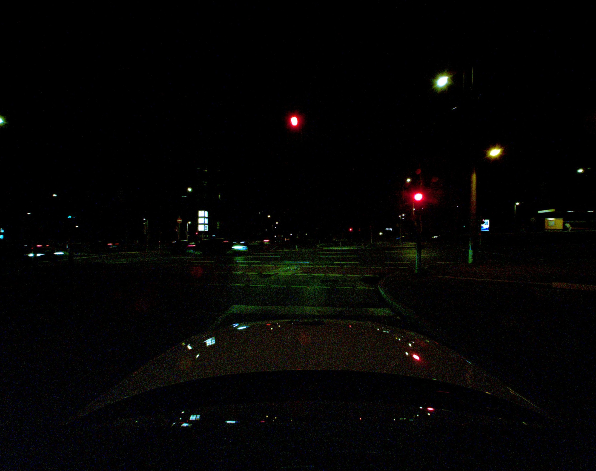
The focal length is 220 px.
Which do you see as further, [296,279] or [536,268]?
[536,268]

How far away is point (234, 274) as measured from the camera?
932 centimetres

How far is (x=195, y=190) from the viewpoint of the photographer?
197 ft

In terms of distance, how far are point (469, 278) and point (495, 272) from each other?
1627 millimetres

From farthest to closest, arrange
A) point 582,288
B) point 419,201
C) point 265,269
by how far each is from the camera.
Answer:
1. point 265,269
2. point 419,201
3. point 582,288

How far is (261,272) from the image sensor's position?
9.51m

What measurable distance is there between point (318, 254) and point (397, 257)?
596 centimetres

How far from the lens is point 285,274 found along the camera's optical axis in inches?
359

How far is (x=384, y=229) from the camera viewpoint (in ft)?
204

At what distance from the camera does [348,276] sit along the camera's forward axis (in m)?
8.73

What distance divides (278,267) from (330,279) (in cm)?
384

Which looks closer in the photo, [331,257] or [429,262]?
[429,262]

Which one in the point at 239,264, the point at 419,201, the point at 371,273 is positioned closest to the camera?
the point at 419,201

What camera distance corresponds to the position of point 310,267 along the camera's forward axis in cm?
1095

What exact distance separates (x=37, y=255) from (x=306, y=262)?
2159 cm

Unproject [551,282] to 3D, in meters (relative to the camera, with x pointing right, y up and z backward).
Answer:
(7.07, -1.35, -6.31)

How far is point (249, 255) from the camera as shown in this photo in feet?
60.4

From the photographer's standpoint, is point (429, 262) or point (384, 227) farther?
point (384, 227)

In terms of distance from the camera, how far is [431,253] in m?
17.5

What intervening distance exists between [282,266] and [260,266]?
42.5 inches

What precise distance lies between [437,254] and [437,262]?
4383 mm

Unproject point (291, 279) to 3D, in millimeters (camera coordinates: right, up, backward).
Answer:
(-381, -1601, -7952)

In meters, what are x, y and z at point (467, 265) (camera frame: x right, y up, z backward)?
(7.61, -1.45, -10.26)
